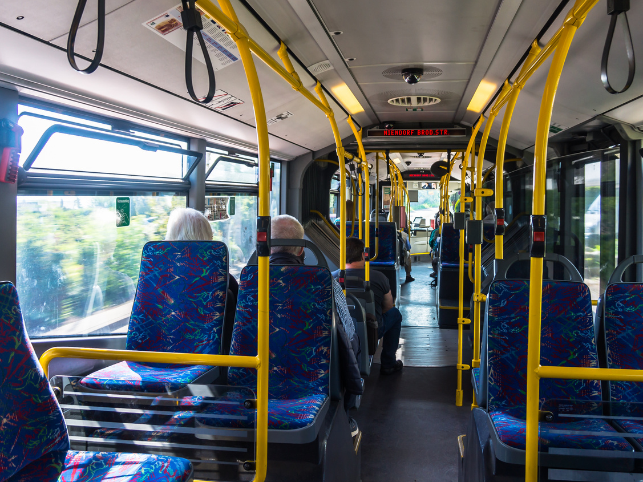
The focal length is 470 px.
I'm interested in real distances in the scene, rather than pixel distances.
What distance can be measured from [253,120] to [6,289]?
9.84ft

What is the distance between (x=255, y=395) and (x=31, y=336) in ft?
5.47

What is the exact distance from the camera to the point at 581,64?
9.53 ft

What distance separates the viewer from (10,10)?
1.82m

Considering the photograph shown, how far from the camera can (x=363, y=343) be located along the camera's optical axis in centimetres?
358

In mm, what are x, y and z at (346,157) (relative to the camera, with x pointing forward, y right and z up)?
(6954, 368, 1261)

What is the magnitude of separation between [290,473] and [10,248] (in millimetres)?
1878

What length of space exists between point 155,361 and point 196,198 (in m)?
2.90

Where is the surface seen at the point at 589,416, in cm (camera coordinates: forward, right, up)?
(148, 84, -55)

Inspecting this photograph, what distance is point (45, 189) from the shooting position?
2.79 metres

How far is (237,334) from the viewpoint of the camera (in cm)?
260

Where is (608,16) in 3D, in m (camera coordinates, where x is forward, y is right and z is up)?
(2.30, 1.46, 1.14)

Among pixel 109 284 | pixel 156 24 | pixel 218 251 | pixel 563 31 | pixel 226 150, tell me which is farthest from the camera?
pixel 226 150

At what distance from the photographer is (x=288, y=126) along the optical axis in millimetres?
5210

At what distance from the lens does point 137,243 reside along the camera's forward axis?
372cm

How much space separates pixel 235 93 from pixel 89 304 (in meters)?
1.86

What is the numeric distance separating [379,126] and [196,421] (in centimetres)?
513

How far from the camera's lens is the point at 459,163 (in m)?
11.6

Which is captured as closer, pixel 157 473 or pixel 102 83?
pixel 157 473

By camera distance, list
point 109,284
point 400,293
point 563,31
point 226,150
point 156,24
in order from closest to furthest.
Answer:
point 563,31 < point 156,24 < point 109,284 < point 226,150 < point 400,293

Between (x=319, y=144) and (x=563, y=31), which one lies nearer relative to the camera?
(x=563, y=31)

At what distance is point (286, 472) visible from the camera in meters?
2.14

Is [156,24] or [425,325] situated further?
[425,325]
